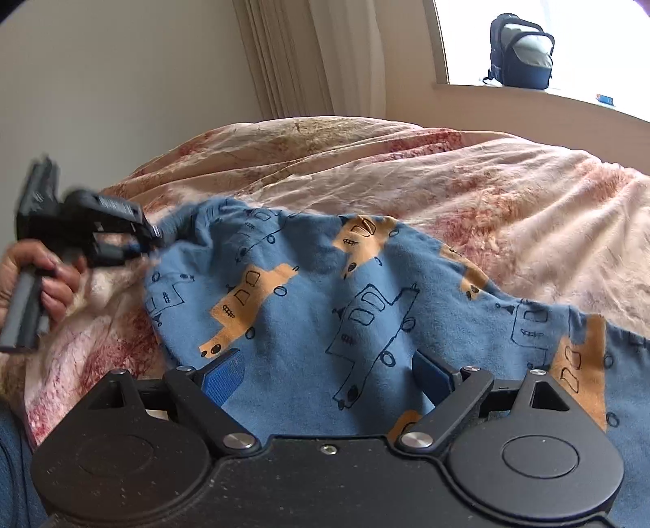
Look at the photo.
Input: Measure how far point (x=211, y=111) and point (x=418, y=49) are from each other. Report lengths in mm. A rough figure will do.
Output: 1357 mm
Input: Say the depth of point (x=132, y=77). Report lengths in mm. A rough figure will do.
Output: 1202 mm
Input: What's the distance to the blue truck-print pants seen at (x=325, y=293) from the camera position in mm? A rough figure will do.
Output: 210 mm
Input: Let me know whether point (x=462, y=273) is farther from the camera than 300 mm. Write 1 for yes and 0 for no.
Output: 0
